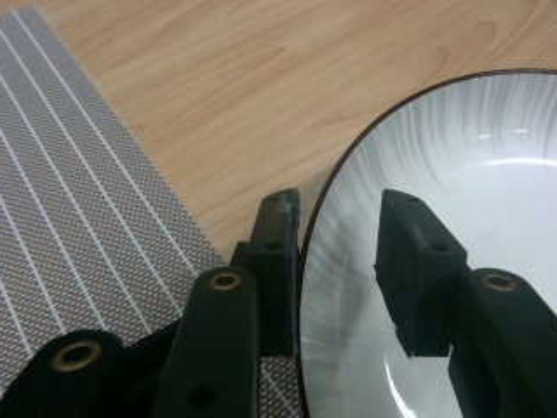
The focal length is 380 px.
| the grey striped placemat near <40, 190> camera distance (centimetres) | 18 |
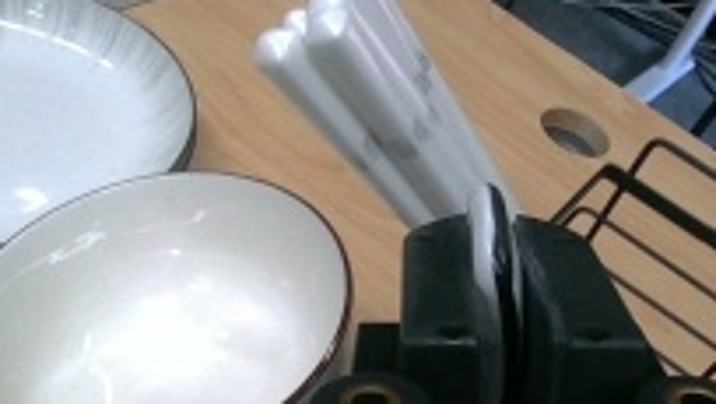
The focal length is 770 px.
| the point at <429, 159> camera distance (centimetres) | 15 |
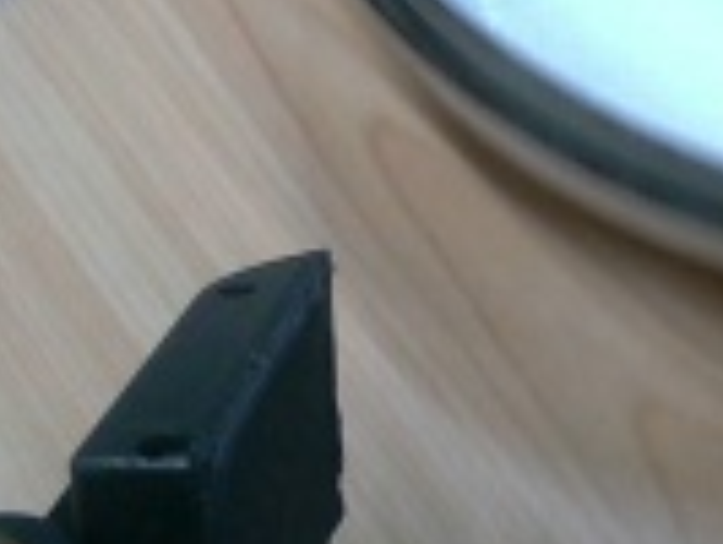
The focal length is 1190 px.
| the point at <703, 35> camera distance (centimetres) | 17 |
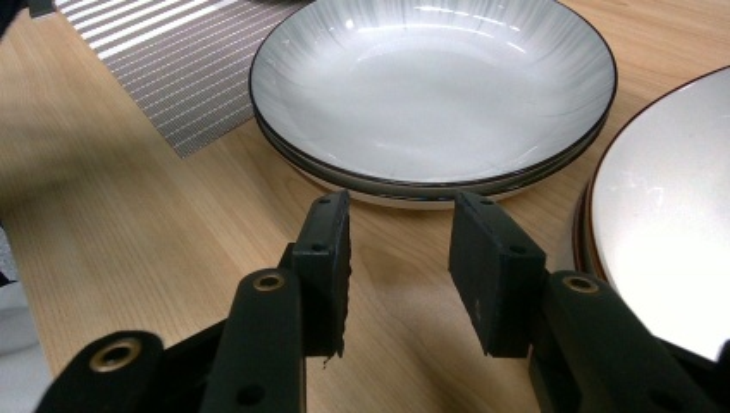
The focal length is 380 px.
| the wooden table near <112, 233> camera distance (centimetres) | 19 |
